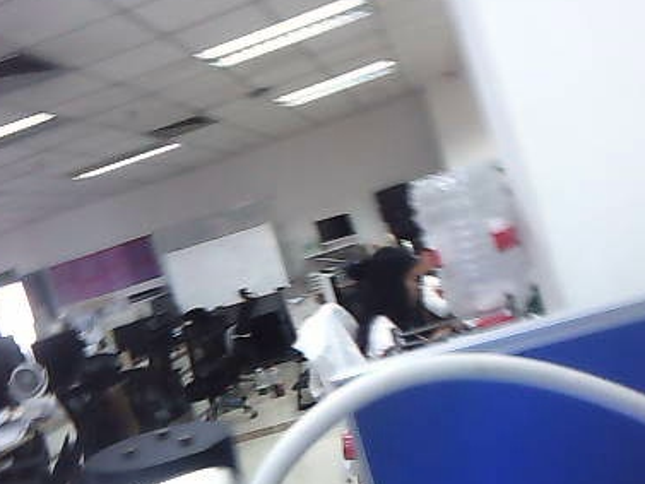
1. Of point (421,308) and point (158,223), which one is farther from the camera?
point (158,223)
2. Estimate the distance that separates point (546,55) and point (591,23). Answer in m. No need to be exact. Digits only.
0.1
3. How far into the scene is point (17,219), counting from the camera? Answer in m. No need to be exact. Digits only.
5.7
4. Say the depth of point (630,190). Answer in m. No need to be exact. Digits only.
1.6
